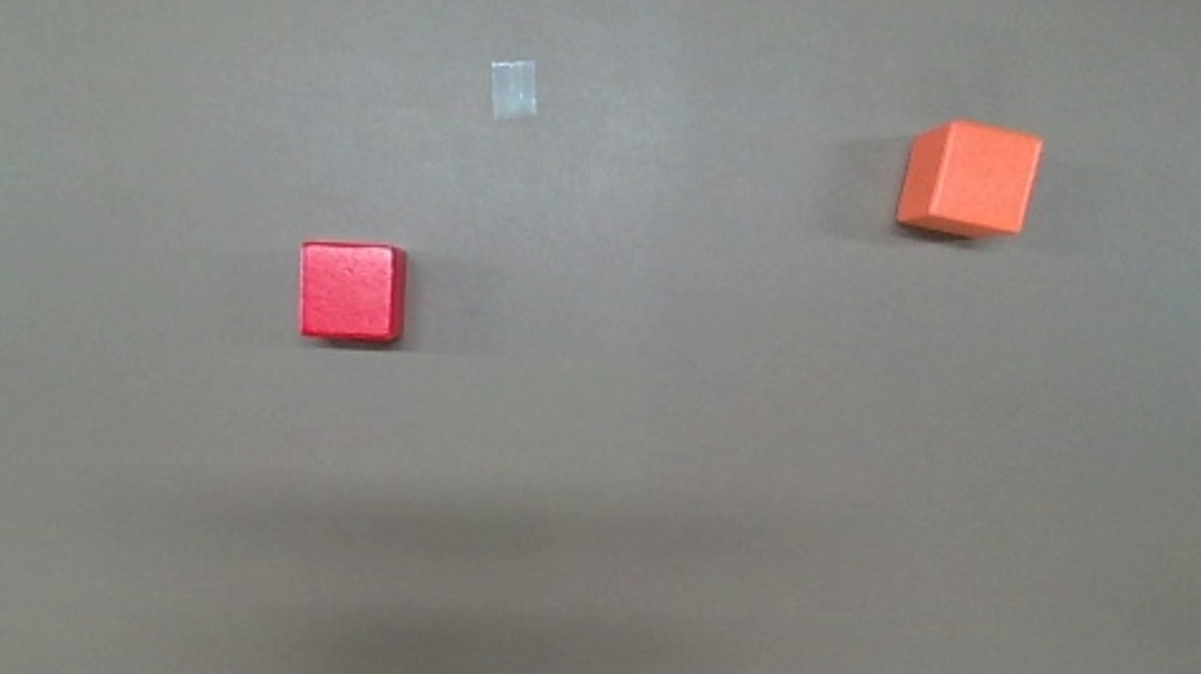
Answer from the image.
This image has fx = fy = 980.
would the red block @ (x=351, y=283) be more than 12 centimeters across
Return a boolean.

false

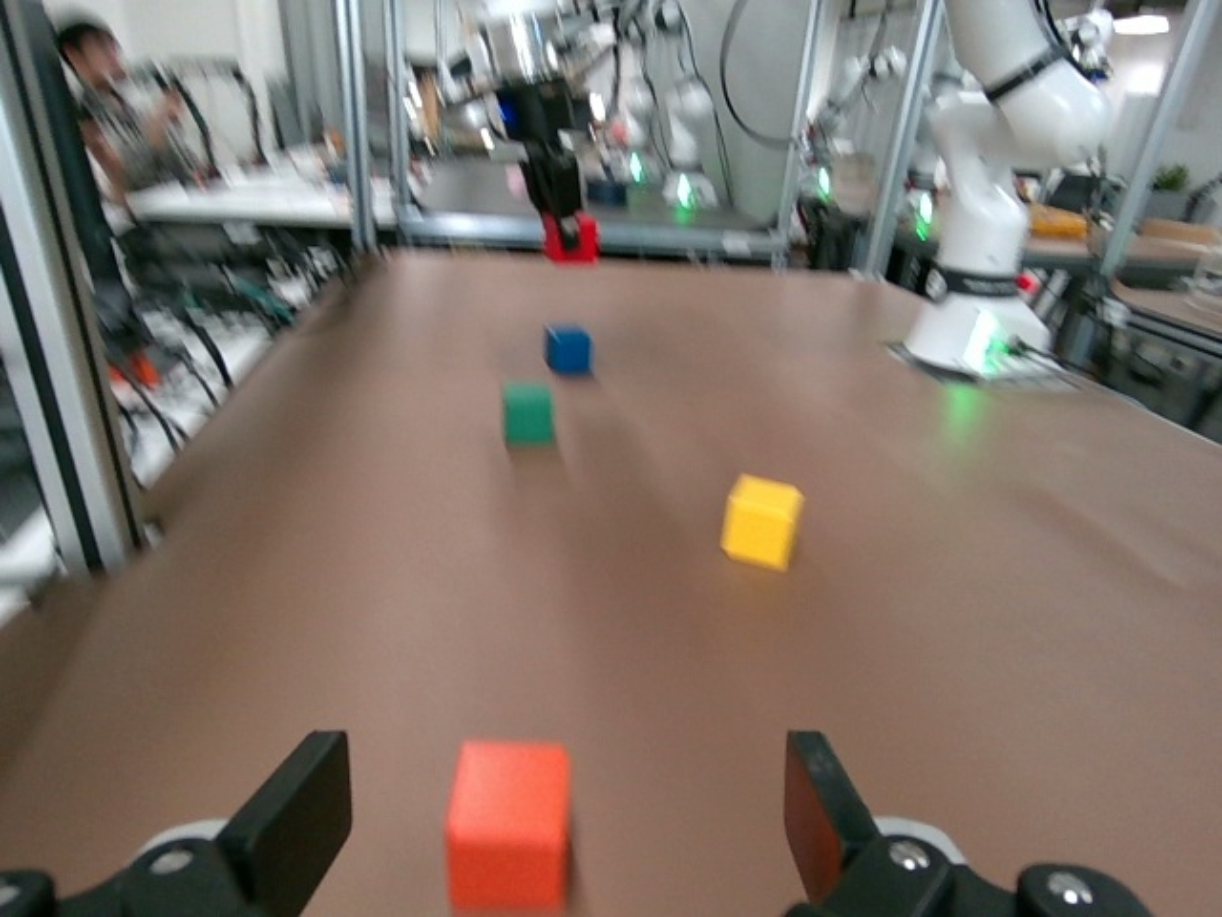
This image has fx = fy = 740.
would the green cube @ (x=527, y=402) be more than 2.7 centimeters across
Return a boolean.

true

